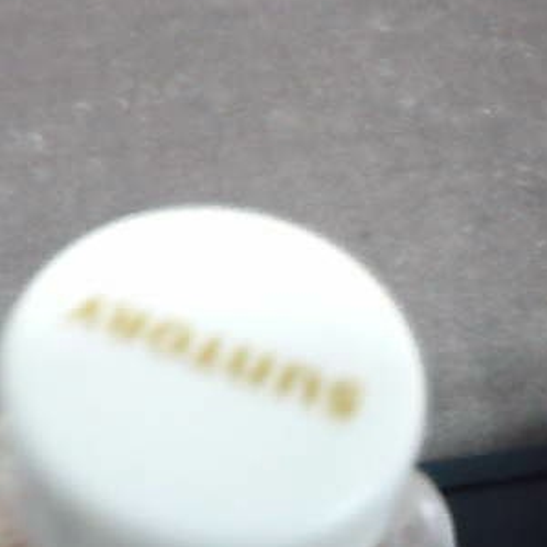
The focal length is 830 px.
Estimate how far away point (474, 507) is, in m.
0.28
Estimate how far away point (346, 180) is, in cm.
37.9
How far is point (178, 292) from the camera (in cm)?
6.4
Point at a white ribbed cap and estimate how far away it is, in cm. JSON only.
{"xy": [212, 393], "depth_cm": 6.0}
